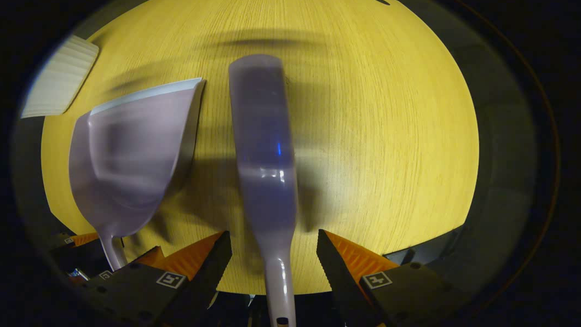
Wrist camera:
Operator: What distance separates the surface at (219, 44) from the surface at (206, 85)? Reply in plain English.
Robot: It's about 6.1 cm.
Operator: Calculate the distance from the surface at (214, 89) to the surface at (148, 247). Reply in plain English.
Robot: Close to 24.0 cm.
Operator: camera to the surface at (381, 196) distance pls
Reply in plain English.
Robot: Looks like 16.2 cm.
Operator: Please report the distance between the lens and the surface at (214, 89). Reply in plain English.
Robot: Approximately 14.1 cm.
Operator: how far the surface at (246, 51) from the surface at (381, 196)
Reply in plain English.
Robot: 21.6 cm or so.
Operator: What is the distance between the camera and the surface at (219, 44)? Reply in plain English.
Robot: 13.5 cm or so.
